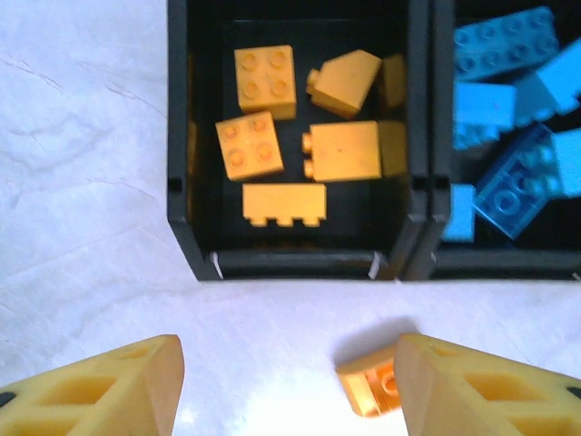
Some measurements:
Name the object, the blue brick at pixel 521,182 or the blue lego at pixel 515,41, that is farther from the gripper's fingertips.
The blue lego.
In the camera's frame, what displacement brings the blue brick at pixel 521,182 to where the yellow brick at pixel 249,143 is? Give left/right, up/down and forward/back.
16.4 centimetres left; 2.0 centimetres up; 1.3 centimetres back.
